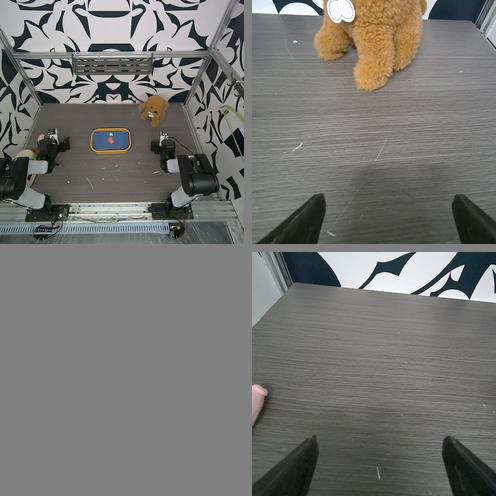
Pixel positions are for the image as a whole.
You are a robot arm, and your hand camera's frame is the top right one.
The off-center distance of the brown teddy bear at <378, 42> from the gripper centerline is twenty millimetres left.
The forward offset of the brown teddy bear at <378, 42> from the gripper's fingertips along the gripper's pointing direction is one hundred thirty-seven millimetres.
